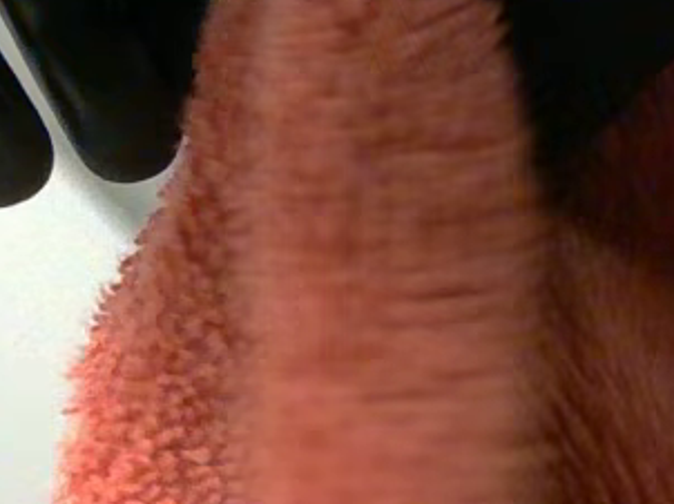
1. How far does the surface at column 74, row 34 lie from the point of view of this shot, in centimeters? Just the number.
12.3
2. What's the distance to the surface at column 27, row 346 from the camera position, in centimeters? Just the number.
42.8
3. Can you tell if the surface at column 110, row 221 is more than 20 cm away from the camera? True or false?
True
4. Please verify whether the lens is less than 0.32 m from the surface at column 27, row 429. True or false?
False
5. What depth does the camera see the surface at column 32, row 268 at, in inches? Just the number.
17.1
